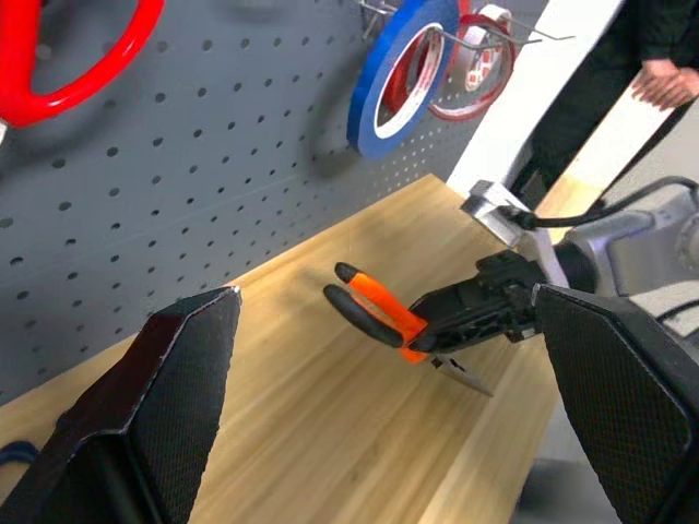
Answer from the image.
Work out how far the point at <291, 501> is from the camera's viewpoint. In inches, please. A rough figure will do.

11

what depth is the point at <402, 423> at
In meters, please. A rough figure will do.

0.34

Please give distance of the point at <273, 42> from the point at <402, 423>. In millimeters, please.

288

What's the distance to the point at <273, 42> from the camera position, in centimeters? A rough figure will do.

26

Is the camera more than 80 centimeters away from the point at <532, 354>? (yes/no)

No

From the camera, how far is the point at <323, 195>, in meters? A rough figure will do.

0.43

